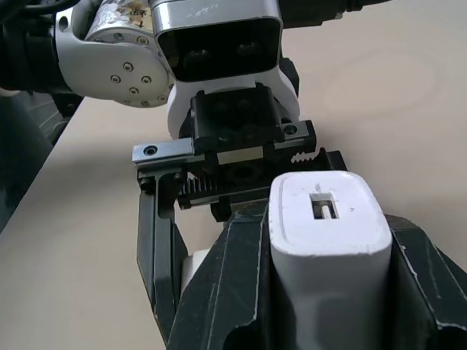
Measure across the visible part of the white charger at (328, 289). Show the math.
Actual span ≈ 1.8 cm
Opposite edges: (282, 289), (384, 289)
Apparent span = 384 − 282 = 102 px
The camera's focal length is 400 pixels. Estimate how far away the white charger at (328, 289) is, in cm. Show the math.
Depth = focal length × actual span / apparent span = 400 × 1.8 / 102 = 7.1 cm
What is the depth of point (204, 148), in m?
0.153
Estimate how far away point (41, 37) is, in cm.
22.3
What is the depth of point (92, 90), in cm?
24.1
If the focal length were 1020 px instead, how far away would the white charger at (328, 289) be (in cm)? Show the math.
Depth = focal length × actual span / apparent span = 1020 × 1.8 / 102 = 18.0 cm
